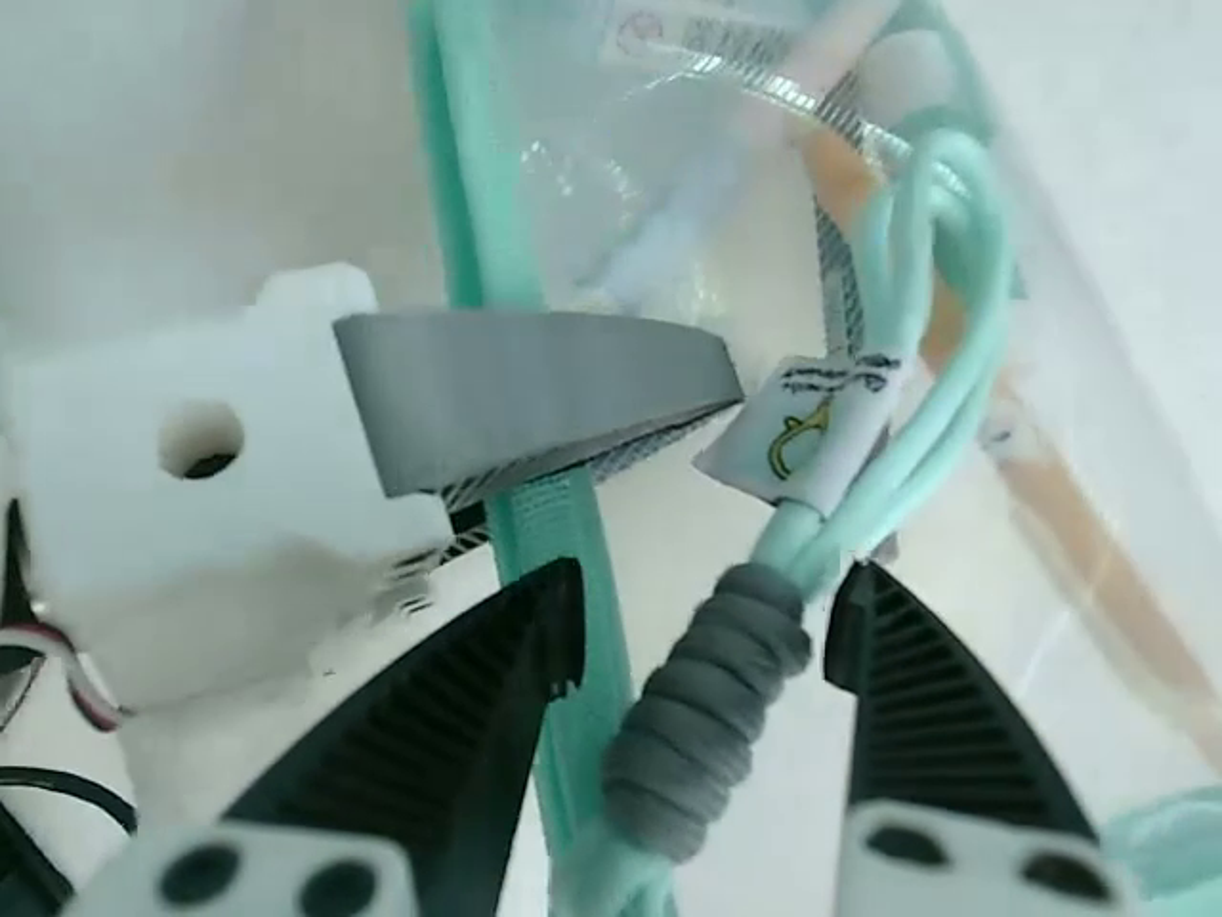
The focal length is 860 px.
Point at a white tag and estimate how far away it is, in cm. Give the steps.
Pixel: (799, 444)
Edge pixels: (757, 496), (849, 358)
Apparent size = √((849 - 757)² + (496 - 358)²) = 166 px
Real size ≈ 2.9 cm
Distance = focal length × real size / apparent size = 860 × 2.9 / 166 = 15.0 cm
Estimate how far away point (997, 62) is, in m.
0.246
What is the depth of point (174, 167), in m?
0.229
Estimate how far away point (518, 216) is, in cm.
15.3
